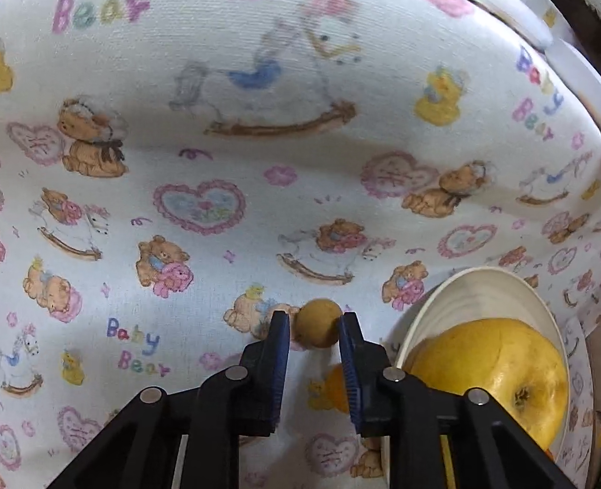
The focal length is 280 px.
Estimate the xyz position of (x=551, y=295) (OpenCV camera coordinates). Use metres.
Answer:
(0.231, 0.047, 0.182)

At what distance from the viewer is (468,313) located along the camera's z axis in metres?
0.161

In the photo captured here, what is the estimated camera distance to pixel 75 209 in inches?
3.75

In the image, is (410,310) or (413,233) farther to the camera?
(410,310)

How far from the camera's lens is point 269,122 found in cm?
7.1

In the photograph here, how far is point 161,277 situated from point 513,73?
164 mm

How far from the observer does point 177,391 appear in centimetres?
11.3

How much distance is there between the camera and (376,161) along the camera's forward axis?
0.085 m

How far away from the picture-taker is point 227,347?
13.0cm

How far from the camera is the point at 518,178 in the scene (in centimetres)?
9.1

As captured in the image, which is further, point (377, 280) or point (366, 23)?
point (377, 280)

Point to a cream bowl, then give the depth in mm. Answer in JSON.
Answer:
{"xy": [488, 289], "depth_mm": 164}

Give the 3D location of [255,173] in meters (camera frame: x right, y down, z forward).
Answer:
(-0.015, -0.023, 0.089)

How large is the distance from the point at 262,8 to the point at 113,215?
0.099 meters

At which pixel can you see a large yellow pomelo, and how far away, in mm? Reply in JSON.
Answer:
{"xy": [497, 372], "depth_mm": 79}

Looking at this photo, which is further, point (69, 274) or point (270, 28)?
point (69, 274)

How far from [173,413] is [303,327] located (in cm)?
7.0

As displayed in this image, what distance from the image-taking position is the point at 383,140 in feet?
0.254

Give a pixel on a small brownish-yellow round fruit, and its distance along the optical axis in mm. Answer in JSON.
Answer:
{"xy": [318, 323], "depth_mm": 121}

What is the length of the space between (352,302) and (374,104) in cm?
11.0
